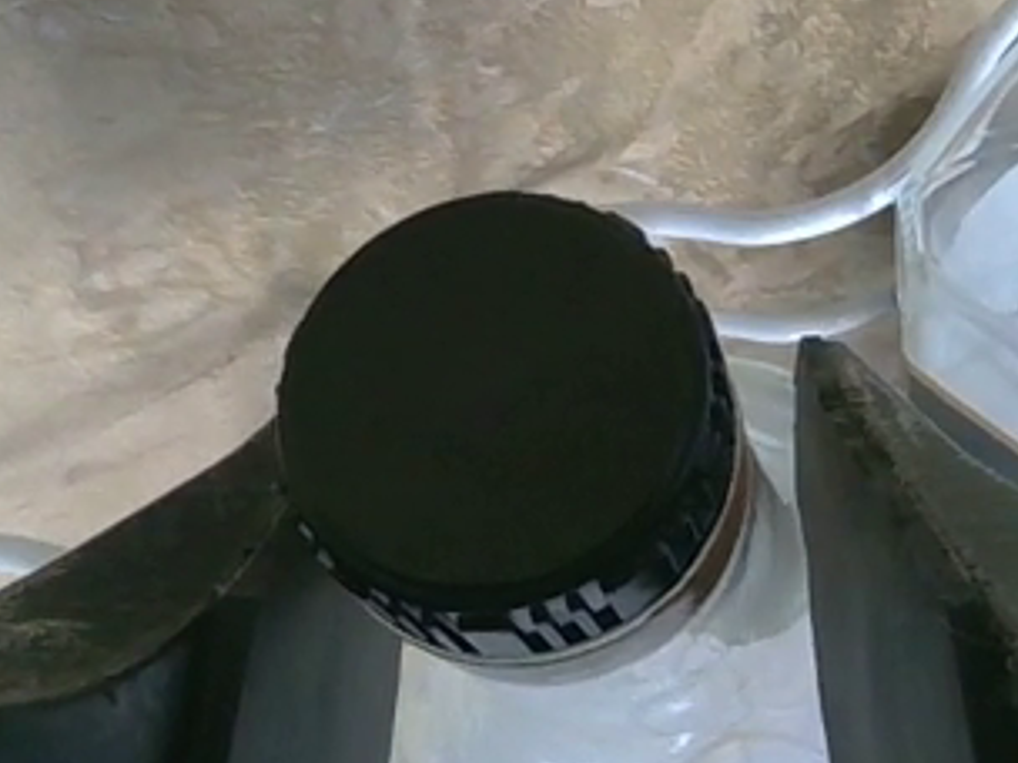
1. need width of the black cap located at (503, 409)
No need to be exact.
About 3 centimeters
2. Estimate how far from the lens the black cap located at (503, 409) is. No need to be exact.
About 9 centimeters
